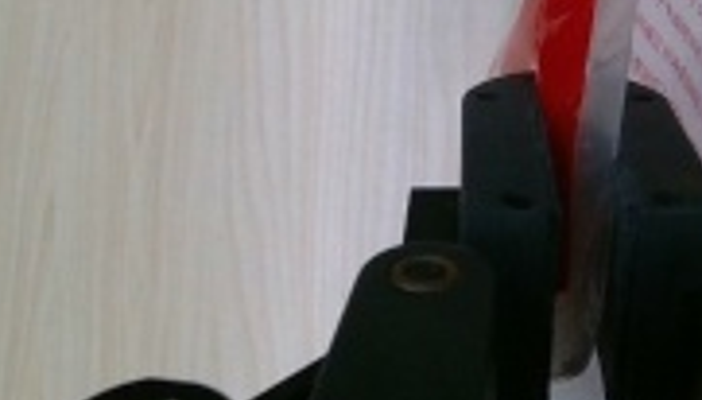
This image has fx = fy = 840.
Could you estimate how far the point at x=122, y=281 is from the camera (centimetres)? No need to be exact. Roughly 48 cm.
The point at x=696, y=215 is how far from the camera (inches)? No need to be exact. I'd estimate 3 in.
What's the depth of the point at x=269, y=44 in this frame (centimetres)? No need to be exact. Roughly 43 cm.
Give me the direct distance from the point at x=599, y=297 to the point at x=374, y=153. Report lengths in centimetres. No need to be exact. Looks like 32 cm.
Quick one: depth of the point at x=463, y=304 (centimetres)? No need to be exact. The depth is 7 cm.
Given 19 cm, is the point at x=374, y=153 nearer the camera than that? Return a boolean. False
